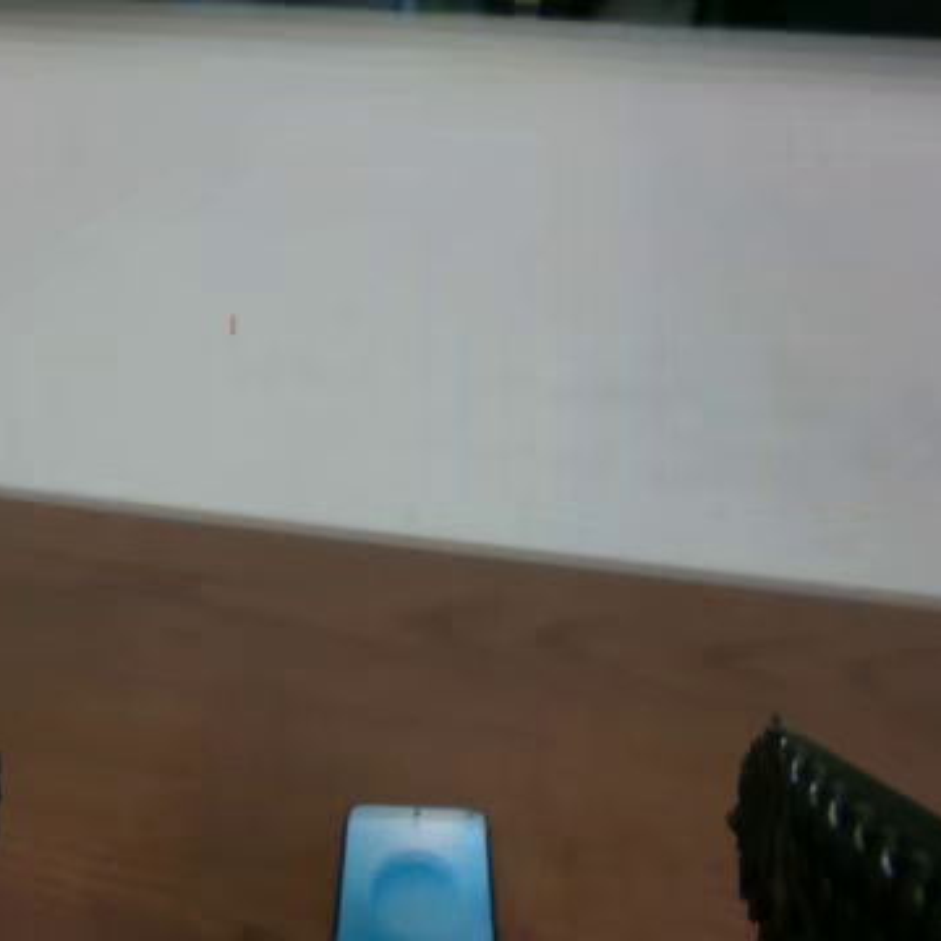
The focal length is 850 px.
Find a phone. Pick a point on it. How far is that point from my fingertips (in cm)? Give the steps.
Where the fingertips would meet: pixel (365, 771), depth ≈ 9.5 cm
Phone: pixel (416, 848), depth ≈ 42.8 cm
Ahead = object depth - fingertip depth = 42.8 - 9.5 = 33.3 cm
Right of the fingertips ≈ 2.2 cm
Down from the fingertips ≈ 15.7 cm
Total distance = sqrt(ahead^2 + right^2 + down^2) = sqrt(33.3^2 + 2.2^2 + 15.7^2) = 36.9 cm
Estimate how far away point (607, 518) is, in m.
0.659
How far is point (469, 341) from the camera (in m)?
0.608
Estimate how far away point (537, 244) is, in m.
0.571
